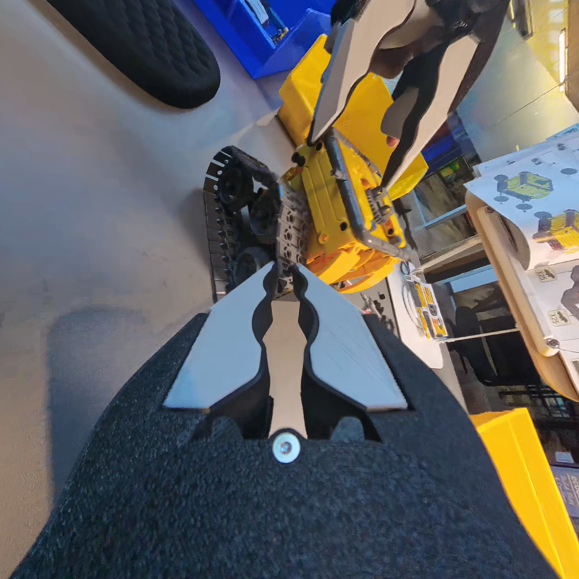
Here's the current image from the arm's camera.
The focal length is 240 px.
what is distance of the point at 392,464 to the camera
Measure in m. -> 0.049 m
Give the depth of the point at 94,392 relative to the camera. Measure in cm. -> 12.9 cm
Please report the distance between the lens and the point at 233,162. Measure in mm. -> 199 mm
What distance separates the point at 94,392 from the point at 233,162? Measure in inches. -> 7.2 in
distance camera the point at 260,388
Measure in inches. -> 2.8 in
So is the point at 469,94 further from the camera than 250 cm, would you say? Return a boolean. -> true
